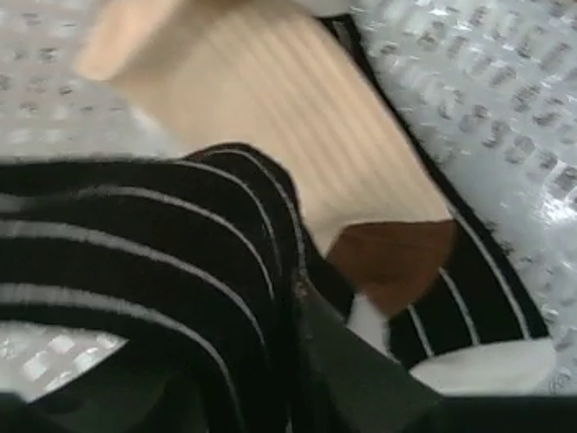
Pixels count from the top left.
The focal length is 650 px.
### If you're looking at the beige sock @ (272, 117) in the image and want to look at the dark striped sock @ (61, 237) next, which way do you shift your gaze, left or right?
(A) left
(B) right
A

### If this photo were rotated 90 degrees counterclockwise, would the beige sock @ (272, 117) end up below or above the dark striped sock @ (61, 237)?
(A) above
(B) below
A

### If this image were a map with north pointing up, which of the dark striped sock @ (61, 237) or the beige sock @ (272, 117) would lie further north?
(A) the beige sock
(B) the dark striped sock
A

